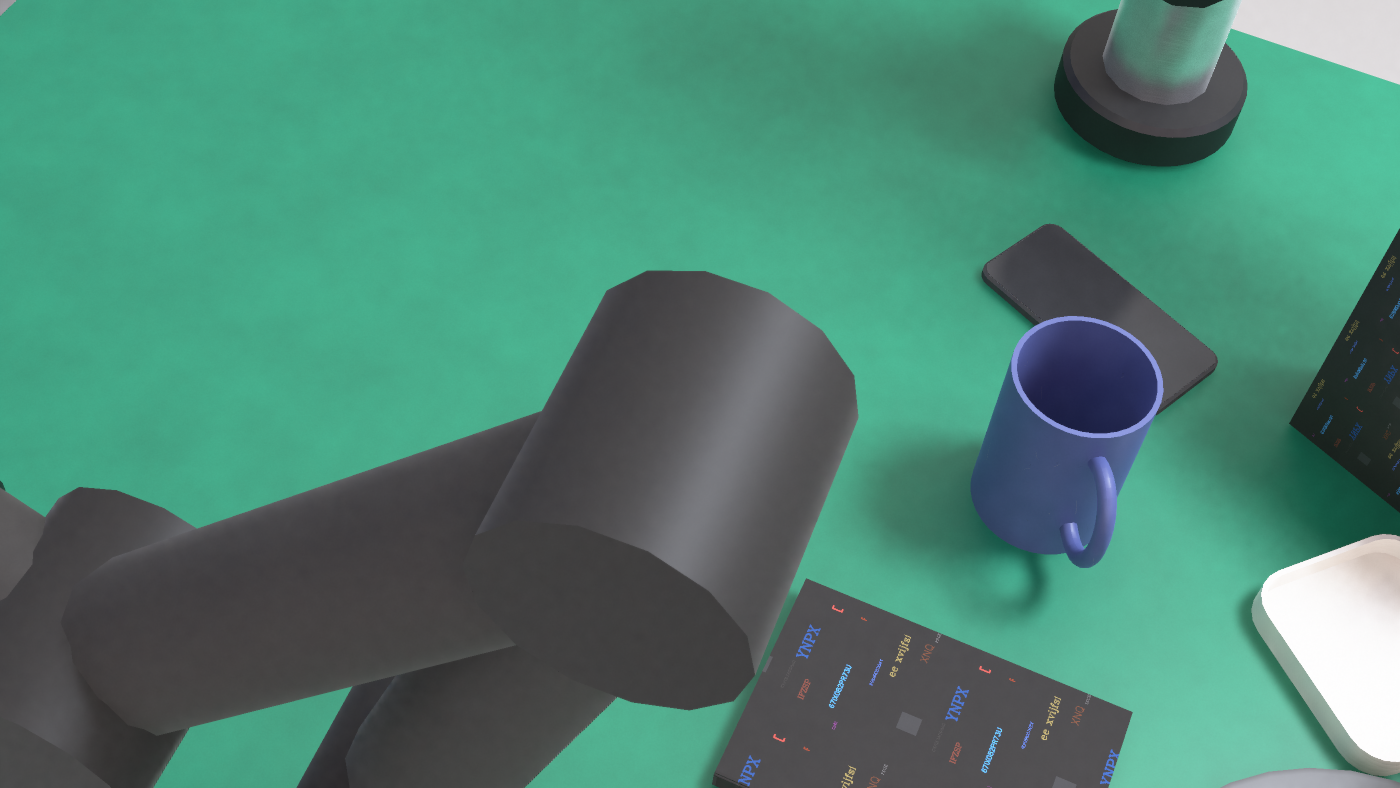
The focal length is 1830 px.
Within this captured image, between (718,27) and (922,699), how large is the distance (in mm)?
527

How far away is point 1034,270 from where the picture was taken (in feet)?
3.734

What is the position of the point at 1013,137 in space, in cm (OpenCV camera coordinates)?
(20.9, -17.1, 121.8)

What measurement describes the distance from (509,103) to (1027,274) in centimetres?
35.6

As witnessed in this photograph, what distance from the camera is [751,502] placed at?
1.598ft

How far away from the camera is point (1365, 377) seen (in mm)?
1022

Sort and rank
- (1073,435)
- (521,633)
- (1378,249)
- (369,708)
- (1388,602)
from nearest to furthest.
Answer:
(521,633), (369,708), (1073,435), (1388,602), (1378,249)

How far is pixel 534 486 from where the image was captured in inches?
19.02

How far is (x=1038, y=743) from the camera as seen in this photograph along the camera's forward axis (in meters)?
0.939

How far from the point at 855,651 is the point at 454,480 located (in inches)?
18.44

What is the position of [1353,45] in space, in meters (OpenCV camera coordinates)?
(0.790, -0.421, 2.206)

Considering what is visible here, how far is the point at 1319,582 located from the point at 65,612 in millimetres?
687

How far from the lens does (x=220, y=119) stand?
46.34 inches

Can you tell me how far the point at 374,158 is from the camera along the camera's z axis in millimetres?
1166

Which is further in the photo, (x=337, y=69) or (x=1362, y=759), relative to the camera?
(x=337, y=69)

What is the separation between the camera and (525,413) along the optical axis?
1056mm

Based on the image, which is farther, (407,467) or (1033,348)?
(1033,348)
